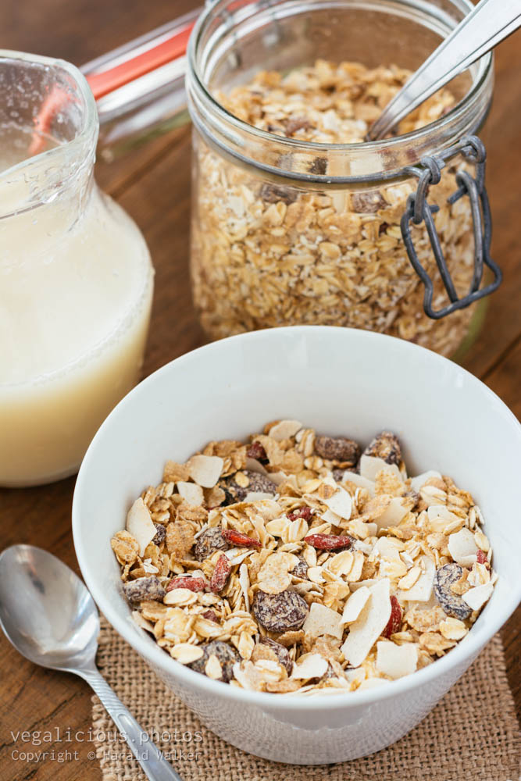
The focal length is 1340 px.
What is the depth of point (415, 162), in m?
0.385
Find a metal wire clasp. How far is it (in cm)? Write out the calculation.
Location: (479, 225)
Edges: (452, 147), (452, 311)
Span in the image = 311 - 147 = 164 px
Actual span ≈ 4.8 cm
Depth = focal length * actual span / span in the image = 1340 * 4.8 / 164 = 39.2 cm
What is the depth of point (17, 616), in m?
0.394
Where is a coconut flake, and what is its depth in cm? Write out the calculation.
Location: (369, 624)
Edges: (350, 663), (388, 579)
Span in the image = sqrt((388 - 350)^2 + (663 - 579)^2) = 92 px
Actual span ≈ 2.4 cm
Depth = focal length * actual span / span in the image = 1340 * 2.4 / 92 = 35.0 cm
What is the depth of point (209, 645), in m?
0.345
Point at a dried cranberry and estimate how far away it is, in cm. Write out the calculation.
Location: (328, 541)
Edges: (304, 540), (352, 542)
Span in the image = sqrt((352 - 304)^2 + (542 - 540)^2) = 48 px
Actual span ≈ 1.3 cm
Depth = focal length * actual span / span in the image = 1340 * 1.3 / 48 = 36.3 cm
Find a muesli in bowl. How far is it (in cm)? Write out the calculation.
Location: (305, 563)
Edges: (114, 550), (492, 569)
Span in the image = sqrt((492 - 114)^2 + (569 - 550)^2) = 378 px
Actual span ≈ 10.3 cm
Depth = focal length * actual span / span in the image = 1340 * 10.3 / 378 = 36.5 cm
